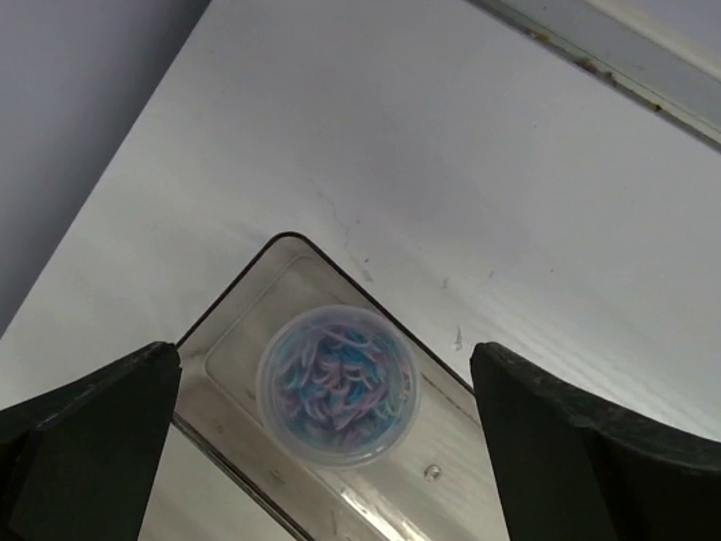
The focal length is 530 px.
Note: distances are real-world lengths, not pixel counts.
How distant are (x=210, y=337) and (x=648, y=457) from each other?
0.204m

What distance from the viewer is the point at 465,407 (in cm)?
24.2

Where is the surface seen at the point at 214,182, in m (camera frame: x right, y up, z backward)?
(-0.069, 0.041, -0.250)

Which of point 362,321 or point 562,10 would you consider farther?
point 562,10

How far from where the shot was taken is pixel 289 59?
0.839 ft

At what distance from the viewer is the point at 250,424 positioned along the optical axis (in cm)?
24.0

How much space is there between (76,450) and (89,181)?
200 millimetres

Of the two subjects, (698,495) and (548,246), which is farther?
(548,246)

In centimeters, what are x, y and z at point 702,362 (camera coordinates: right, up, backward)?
(15.6, -4.2, -24.4)

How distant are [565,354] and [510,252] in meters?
0.053

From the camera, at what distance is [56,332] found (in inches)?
9.62

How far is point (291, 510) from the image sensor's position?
0.780 feet

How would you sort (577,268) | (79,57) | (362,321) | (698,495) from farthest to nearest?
(577,268) > (79,57) > (362,321) > (698,495)

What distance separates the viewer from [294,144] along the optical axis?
0.252 meters

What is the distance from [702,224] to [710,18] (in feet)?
0.296

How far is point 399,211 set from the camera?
0.249 m

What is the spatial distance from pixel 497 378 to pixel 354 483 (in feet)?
0.453

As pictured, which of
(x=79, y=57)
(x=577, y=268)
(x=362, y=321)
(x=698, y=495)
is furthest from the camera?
(x=577, y=268)

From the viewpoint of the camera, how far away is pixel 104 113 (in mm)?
251

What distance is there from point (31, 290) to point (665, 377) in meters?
0.298

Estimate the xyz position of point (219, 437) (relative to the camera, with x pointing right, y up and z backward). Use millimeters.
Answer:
(-65, -77, -240)

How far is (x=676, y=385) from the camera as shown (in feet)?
0.799

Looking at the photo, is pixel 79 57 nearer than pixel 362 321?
No
